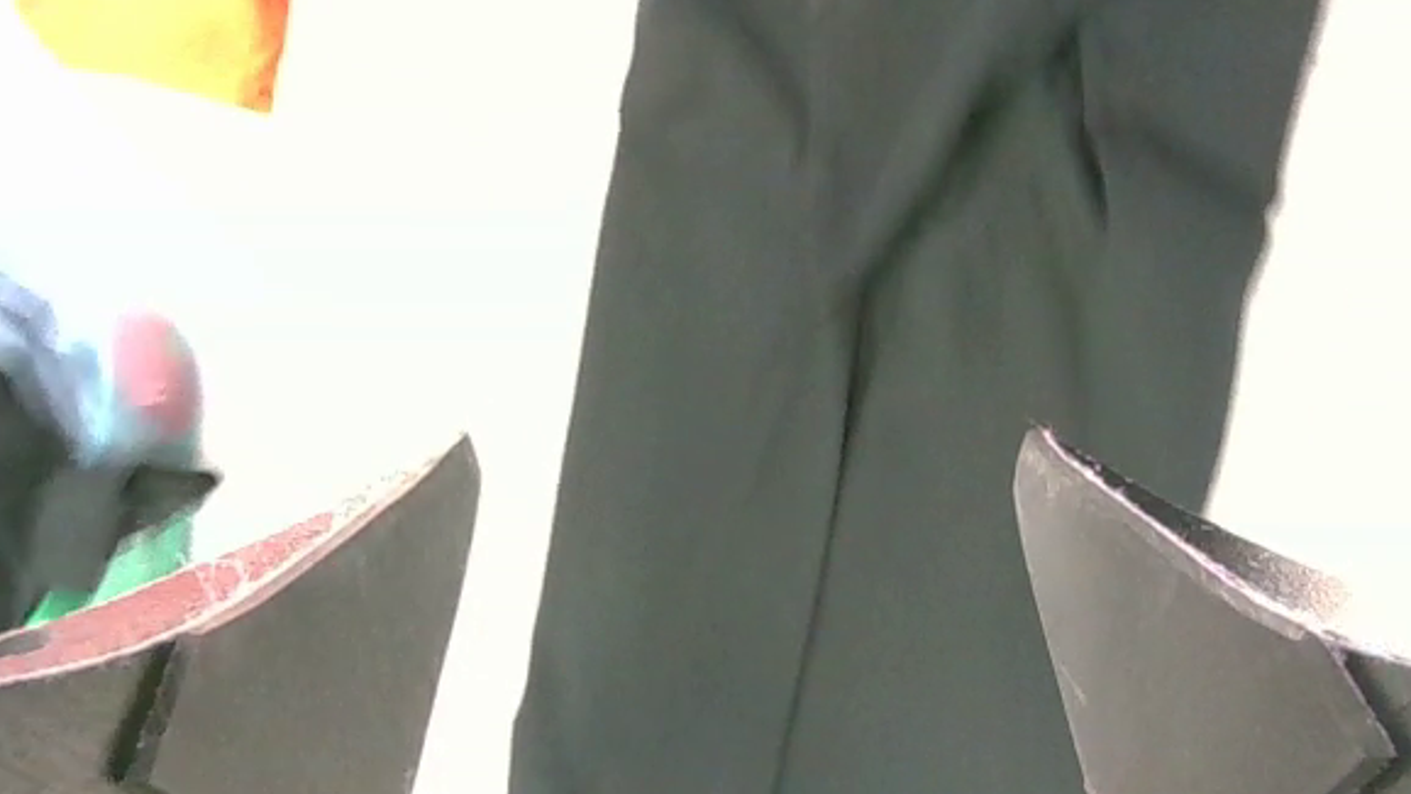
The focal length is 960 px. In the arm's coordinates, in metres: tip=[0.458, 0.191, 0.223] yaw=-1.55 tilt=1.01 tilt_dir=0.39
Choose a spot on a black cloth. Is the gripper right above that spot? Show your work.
Black cloth: pixel (975, 20)
Going straight down, the gripper lands at: (1050, 413)
Offset right in the image ~ -0.023 m
Offset up in the image ~ 0.142 m
Image right, in the arm's axes = (cos(yaw), sin(yaw)) = (cos(-1.55), sin(-1.55)) = (0.021, -1.000)
Image up, in the arm's axes = (-sin(yaw), cos(yaw)) = (1.000, 0.021)
Move = offset right * image right + offset up * image up = -0.023 * (0.021, -1.000) + 0.142 * (1.000, 0.021) = (0.142, 0.026) m
Target = tip + move = (0.458, 0.191) + (0.142, 0.026) = (0.600, 0.217) m
Distance to move = sqrt(0.142**2 + 0.026**2) = 0.144 m
Lined up (within 0.02 m)? 0.144 >= 0.02, so no
